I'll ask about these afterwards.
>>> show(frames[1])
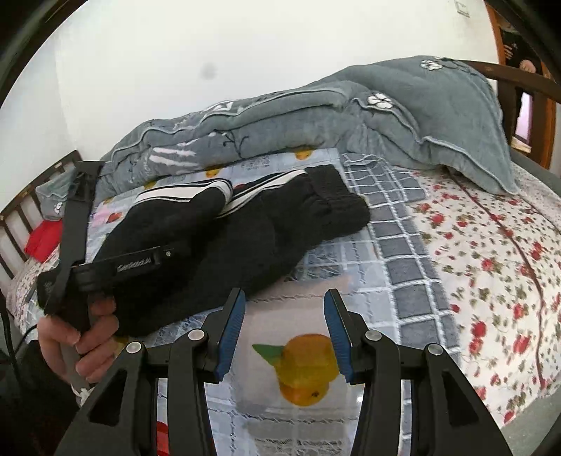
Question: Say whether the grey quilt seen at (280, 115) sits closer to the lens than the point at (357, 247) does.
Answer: nope

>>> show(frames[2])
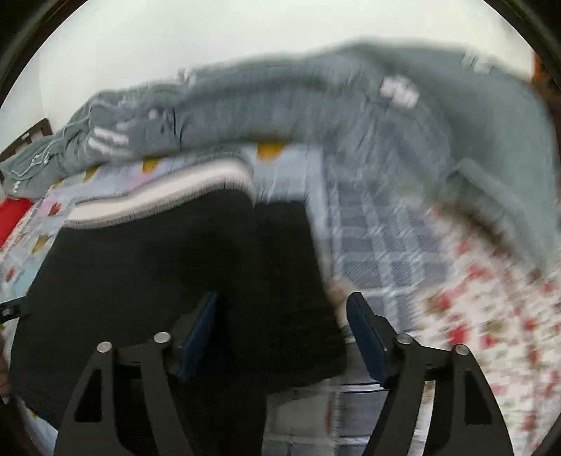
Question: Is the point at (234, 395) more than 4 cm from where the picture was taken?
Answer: yep

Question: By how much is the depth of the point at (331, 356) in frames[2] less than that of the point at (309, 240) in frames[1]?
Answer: 13.2 cm

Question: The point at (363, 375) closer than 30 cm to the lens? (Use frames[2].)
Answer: yep

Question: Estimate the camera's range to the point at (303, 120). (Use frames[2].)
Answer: roughly 27.8 cm

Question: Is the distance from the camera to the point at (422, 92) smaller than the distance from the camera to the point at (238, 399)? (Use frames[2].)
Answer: nope

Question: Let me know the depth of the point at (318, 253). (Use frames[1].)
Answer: roughly 24.9 cm

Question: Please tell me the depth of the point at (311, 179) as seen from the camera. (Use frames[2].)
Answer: roughly 29.4 cm

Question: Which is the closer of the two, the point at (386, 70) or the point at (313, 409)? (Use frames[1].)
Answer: the point at (313, 409)

